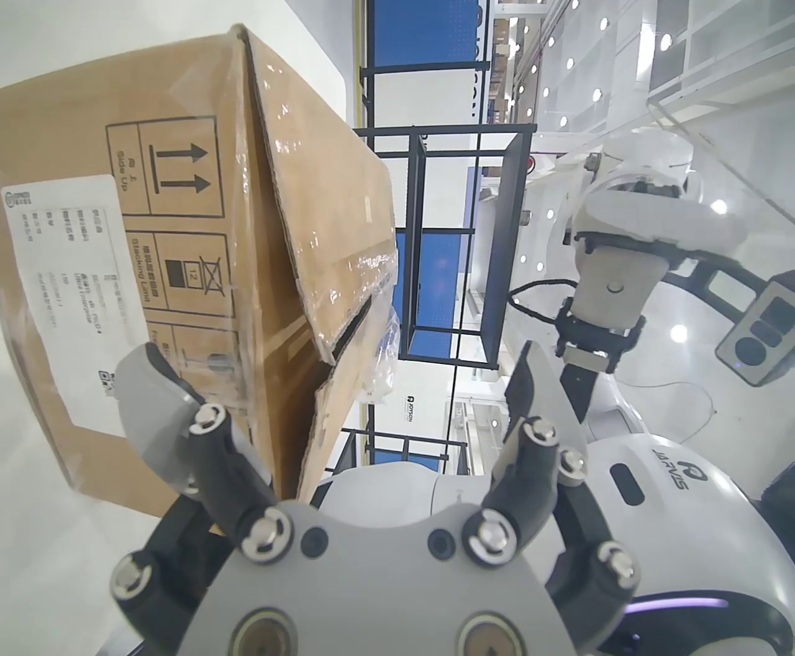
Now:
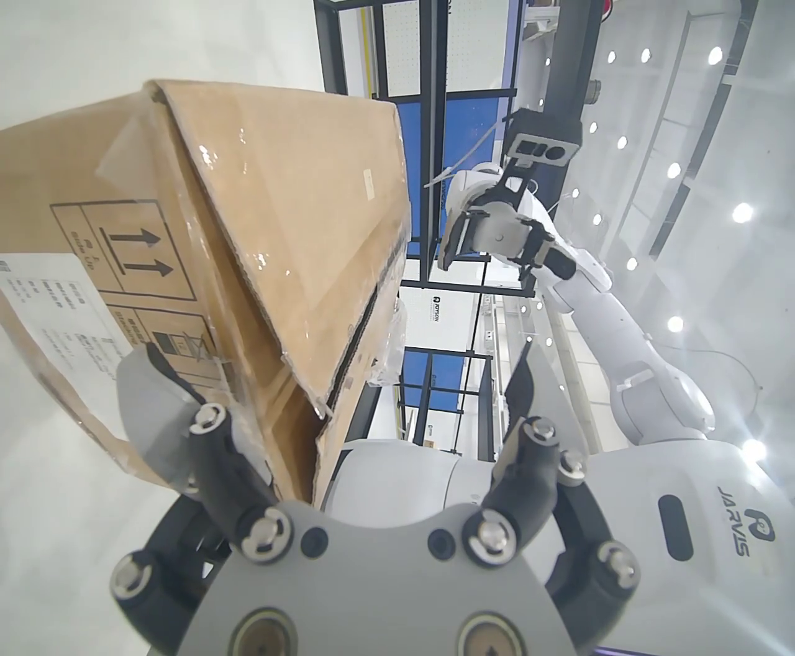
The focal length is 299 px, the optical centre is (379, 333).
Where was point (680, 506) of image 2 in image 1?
[627, 469]
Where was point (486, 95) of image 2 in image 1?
[452, 232]
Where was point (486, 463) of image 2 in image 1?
[467, 478]
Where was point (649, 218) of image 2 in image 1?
hidden
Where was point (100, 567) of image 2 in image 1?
hidden
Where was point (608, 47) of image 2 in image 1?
[545, 207]
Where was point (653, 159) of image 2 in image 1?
hidden
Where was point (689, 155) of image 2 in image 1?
hidden
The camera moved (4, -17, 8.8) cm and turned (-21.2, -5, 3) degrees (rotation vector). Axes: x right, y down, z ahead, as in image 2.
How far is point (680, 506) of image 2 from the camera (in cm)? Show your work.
Match in image 1: (627, 469)
Lens distortion: too large to triangulate
Estimated depth ≈ 29.8 cm
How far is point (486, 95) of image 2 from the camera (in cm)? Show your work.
Match in image 1: (452, 232)
Lens distortion: too large to triangulate
Estimated depth ≈ 226.6 cm
